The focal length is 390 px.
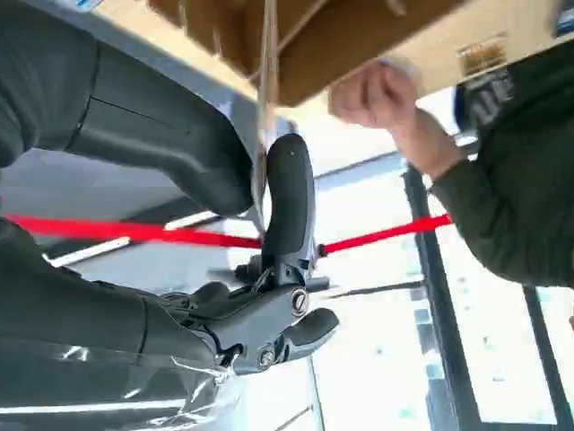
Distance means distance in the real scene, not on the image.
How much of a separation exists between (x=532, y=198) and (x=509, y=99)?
0.204 meters

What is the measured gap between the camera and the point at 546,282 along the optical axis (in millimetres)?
669

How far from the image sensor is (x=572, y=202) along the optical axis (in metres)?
0.625

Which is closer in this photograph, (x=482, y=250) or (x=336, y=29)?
(x=336, y=29)

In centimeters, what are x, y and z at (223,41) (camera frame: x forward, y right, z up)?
(25.0, -4.1, 11.3)

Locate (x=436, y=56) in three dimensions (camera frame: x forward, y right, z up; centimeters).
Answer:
(49.9, 18.9, 20.2)

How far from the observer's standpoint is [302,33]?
25.7 cm

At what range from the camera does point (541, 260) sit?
0.662 metres

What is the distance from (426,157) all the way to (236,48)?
528mm

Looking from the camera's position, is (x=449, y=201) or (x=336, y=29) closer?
(x=336, y=29)

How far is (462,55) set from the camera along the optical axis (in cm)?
51.1

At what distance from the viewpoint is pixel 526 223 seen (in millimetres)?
677

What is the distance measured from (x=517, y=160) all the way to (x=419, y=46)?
1.167 feet

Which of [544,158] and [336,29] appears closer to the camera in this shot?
[336,29]

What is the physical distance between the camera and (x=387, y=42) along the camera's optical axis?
0.225 m

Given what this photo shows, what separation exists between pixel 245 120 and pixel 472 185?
82.2cm

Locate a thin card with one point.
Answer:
(262, 135)

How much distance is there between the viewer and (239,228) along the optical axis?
2895 millimetres
